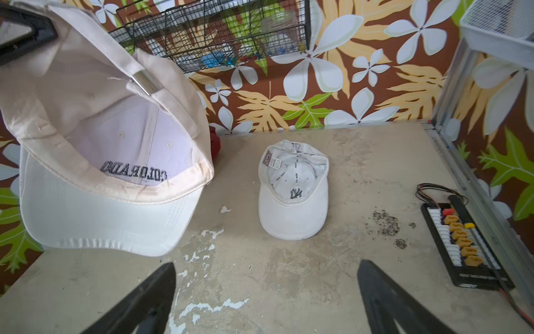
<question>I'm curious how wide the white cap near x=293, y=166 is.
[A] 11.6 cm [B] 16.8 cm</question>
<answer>[B] 16.8 cm</answer>
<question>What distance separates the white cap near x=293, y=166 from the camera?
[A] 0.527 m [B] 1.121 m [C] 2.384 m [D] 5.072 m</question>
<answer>[A] 0.527 m</answer>
